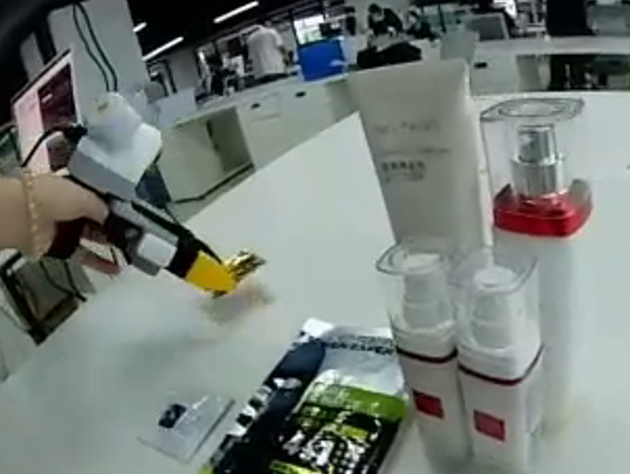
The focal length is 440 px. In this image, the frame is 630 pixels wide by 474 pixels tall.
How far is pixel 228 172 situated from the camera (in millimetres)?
4138

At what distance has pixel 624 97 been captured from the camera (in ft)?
2.574

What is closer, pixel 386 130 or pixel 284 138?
pixel 386 130

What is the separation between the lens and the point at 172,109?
12.067 feet

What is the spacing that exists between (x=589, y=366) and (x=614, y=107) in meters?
0.738

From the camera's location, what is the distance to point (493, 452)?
0.168 metres

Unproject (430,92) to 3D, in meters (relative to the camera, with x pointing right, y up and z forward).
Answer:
(0.046, 0.062, 0.175)

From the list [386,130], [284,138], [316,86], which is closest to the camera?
[386,130]

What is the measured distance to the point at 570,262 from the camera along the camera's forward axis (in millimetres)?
155

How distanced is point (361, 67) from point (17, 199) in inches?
108.14

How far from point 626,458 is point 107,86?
5060 mm

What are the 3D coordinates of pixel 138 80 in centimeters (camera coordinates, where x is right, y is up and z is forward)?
(-199.4, 177.4, 445.5)

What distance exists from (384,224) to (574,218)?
1.157ft

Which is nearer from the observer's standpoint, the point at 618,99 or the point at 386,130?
the point at 386,130

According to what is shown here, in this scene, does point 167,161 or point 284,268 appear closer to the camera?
point 284,268

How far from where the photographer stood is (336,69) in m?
2.839

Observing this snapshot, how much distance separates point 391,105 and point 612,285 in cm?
23.3

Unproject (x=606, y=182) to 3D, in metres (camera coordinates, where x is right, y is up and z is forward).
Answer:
(0.337, 0.076, 0.438)

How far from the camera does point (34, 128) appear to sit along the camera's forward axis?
0.759 meters

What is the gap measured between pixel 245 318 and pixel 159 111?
3674 mm

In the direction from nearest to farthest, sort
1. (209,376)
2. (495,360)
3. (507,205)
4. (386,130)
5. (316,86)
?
1. (495,360)
2. (507,205)
3. (386,130)
4. (209,376)
5. (316,86)

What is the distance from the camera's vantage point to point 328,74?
9.364ft

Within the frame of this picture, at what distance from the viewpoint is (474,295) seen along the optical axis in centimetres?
14.3
